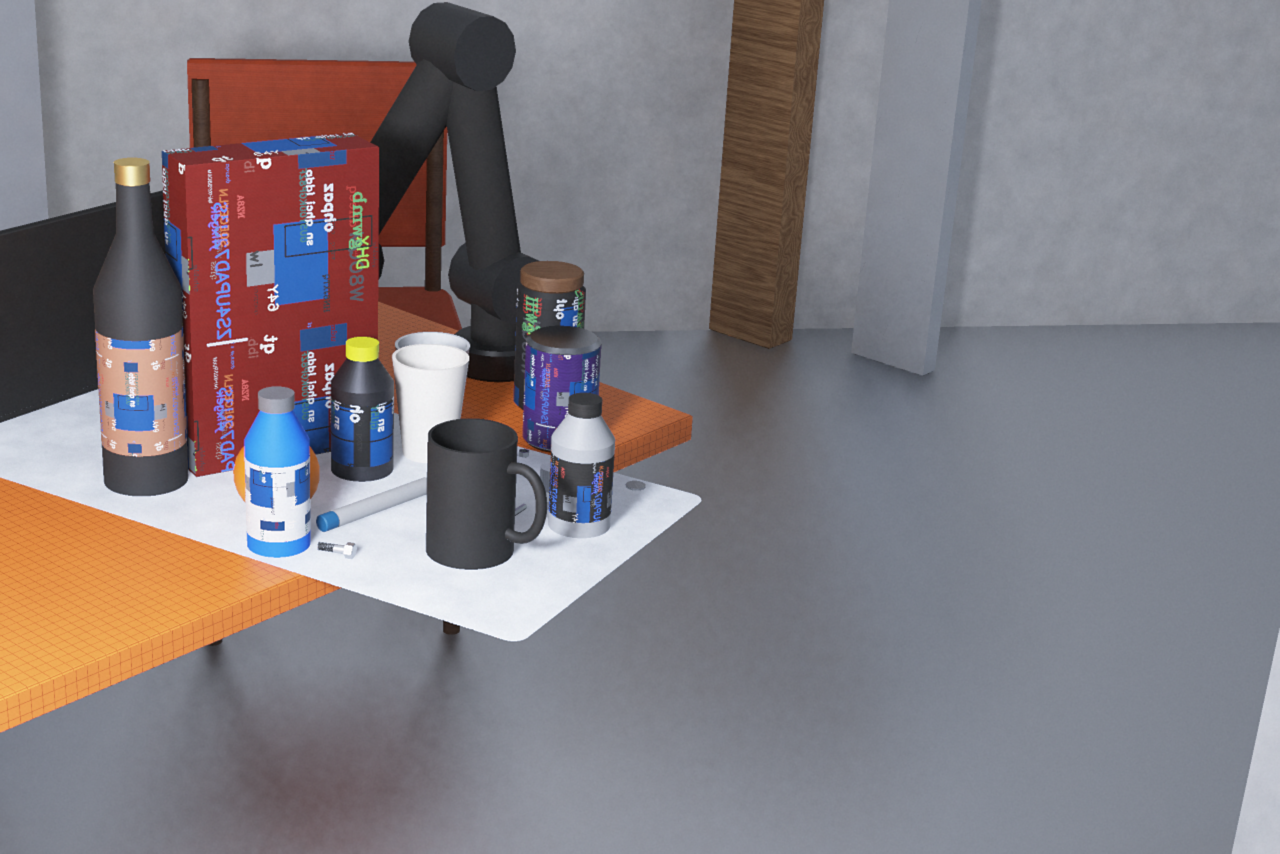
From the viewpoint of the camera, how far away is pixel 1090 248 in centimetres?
464.3

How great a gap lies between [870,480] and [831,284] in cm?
91.0

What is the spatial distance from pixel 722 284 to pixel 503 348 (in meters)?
2.474

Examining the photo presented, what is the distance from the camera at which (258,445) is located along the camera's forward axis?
1580 millimetres

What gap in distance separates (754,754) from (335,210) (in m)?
1.335

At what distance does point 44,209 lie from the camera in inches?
134.43

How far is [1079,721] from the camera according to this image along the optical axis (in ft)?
9.631

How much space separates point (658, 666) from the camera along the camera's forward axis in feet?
9.899

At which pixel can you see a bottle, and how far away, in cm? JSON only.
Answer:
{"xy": [581, 470], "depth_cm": 165.9}

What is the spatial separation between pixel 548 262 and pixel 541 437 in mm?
198

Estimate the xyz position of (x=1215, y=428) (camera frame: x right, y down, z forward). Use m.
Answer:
(1.257, 0.003, 4.121)

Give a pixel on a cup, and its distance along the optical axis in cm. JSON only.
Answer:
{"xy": [427, 392], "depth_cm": 178.0}

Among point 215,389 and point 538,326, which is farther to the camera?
point 538,326

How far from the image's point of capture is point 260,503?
5.239 ft

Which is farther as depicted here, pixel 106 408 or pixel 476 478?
pixel 106 408

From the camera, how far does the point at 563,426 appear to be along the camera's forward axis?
1665 mm

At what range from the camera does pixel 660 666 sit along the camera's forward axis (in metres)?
3.018

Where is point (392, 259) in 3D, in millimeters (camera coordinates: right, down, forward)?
(-564, -382, 4299)

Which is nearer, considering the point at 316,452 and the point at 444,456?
the point at 444,456
